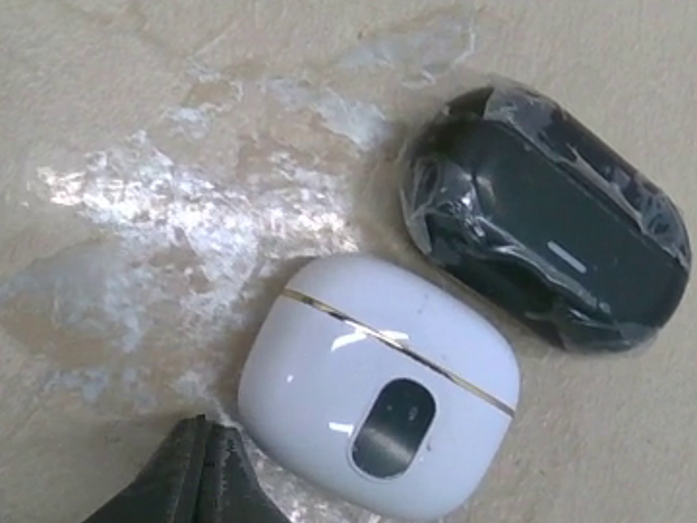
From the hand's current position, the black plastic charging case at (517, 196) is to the right.
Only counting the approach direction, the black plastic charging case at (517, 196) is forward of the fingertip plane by 0.030 m.
